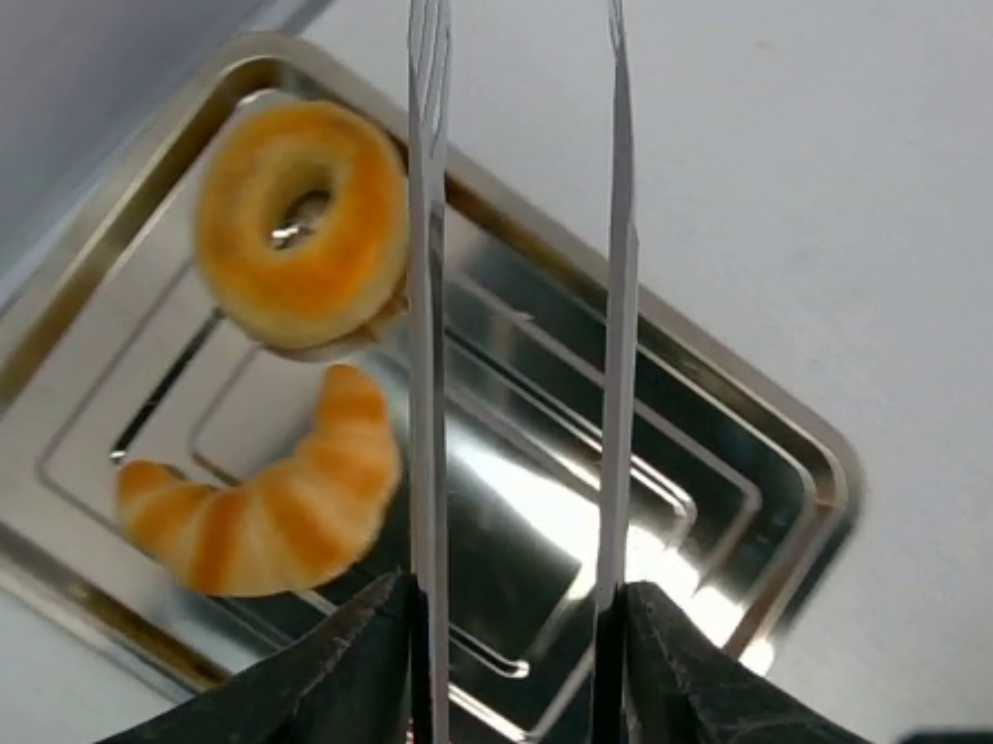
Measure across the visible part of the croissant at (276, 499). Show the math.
Physical size ≈ 10.5 cm
Edge pixels: (152, 558), (395, 443)
Size in pixels = √((395 - 152)² + (558 - 443)²) = 269 px
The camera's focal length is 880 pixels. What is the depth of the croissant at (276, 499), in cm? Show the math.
Distance = focal length · physical size / size in pixels = 880 · 10.5 / 269 = 34.3 cm
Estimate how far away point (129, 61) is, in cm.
36.4
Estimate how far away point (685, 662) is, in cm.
10.4
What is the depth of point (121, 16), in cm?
34.1
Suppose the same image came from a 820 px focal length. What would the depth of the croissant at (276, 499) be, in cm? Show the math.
Distance = focal length · physical size / size in pixels = 820 · 10.5 / 269 = 32.0 cm
